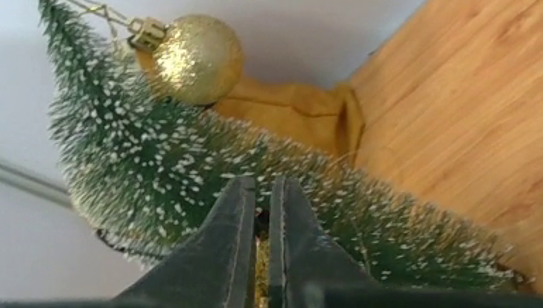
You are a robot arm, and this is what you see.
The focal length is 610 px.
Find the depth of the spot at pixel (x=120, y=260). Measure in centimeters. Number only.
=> 111.7
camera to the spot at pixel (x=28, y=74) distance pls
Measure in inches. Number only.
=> 36.1
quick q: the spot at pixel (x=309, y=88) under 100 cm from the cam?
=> yes
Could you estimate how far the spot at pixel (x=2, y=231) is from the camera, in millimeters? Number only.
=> 1026
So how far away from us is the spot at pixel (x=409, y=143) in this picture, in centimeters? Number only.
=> 66.7
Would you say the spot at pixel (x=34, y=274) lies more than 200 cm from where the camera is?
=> no
